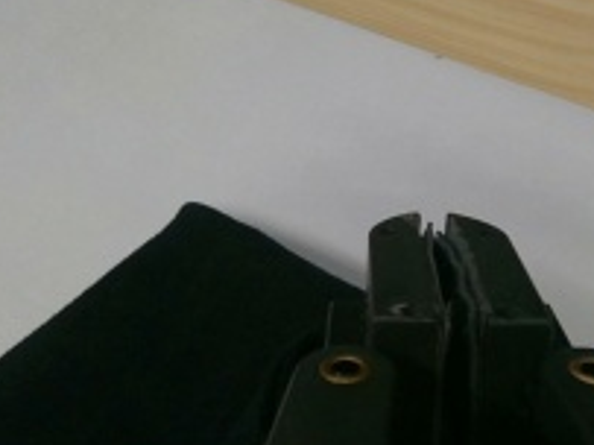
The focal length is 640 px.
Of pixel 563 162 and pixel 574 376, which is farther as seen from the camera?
pixel 563 162

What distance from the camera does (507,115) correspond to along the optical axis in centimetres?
24.7

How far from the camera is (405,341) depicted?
0.084 metres

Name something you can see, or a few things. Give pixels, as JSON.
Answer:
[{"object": "cloth", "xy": [112, 364]}]

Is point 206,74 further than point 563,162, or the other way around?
point 206,74

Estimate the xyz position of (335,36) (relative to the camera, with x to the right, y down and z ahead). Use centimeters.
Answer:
(1.9, -9.0, 30.6)

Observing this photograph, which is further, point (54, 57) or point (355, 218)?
point (54, 57)

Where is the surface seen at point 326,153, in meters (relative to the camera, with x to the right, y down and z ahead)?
(0.013, -0.028, 0.263)

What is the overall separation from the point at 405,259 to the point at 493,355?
0.97 inches

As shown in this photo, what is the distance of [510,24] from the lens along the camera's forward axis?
1.018 ft

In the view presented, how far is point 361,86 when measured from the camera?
28.0cm

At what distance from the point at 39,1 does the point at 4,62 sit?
56 millimetres

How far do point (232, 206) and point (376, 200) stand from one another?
0.192 ft

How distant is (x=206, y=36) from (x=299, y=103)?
0.267 feet

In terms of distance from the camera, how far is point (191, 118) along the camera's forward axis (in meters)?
0.299

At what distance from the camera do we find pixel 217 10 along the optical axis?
1.135ft

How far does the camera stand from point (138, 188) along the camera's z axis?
281mm

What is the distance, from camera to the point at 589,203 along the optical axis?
0.214 m
